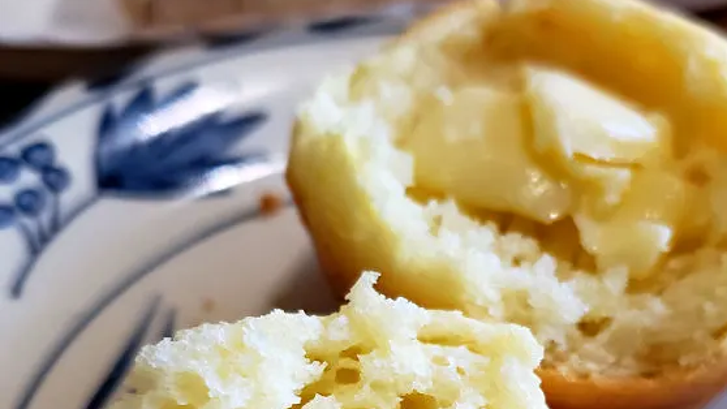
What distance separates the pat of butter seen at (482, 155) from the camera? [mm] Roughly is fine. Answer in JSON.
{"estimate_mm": 189}

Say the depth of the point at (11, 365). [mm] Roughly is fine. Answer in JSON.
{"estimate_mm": 199}

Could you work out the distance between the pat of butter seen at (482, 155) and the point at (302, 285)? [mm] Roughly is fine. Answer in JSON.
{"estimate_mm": 36}

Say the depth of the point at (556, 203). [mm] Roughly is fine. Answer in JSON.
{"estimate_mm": 188}

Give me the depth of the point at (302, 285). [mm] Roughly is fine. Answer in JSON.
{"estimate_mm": 213}

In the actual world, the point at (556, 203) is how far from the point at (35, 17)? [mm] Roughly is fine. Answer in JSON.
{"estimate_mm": 108}

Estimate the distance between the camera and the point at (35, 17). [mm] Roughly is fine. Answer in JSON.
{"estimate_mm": 253}

